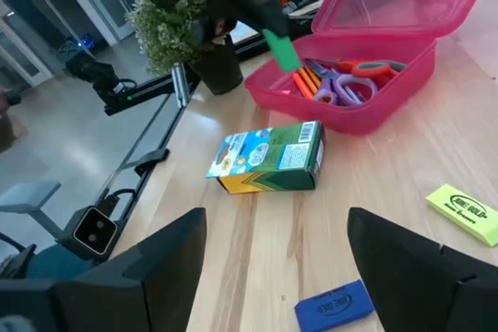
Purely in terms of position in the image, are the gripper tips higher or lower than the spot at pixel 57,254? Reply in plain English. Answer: In the image, the gripper tips appear higher than the spot at pixel 57,254.
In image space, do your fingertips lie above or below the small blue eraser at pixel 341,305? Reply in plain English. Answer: In the photo, the fingertips are above the small blue eraser at pixel 341,305.
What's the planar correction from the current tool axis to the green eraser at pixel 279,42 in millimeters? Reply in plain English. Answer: 20 mm to the right and 66 mm up to line up with the green eraser at pixel 279,42.
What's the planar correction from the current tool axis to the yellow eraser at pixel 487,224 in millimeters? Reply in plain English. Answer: 140 mm to the right and 44 mm down to line up with the yellow eraser at pixel 487,224.
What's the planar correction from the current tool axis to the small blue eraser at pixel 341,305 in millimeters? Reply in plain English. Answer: 50 mm to the right and 94 mm down to line up with the small blue eraser at pixel 341,305.
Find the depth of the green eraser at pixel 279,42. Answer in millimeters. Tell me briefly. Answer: It's roughly 282 mm from the lens.
